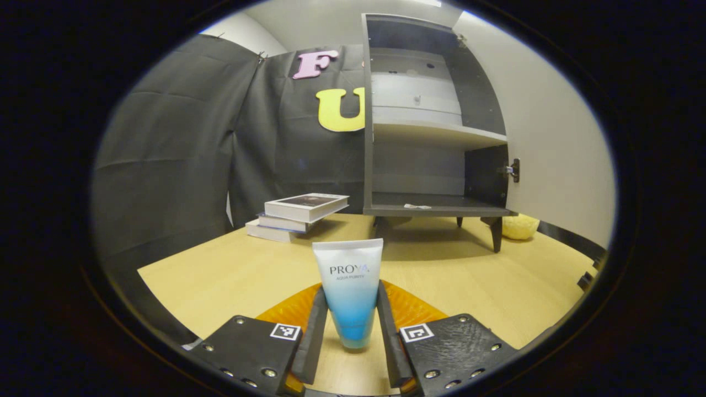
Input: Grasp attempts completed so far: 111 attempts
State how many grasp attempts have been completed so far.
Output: 111 attempts
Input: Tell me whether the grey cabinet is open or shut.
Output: The cabinet is open.
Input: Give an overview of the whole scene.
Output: A wide, round fisheye view shows a light wooden table with a two-jawed gripper around a white and blue tube in the foreground. Behind it are a small stack of books on the left and a grey cabinet on short legs to the right. Black fabric hangs at the back, with a pink letter F and a yellow letter U on it.
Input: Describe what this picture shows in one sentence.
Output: A gripper holds a white and blue squeeze tube over a light wooden table, with an open cabinet and a stack of books behind it.
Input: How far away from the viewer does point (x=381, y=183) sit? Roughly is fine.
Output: About 62 centimetres
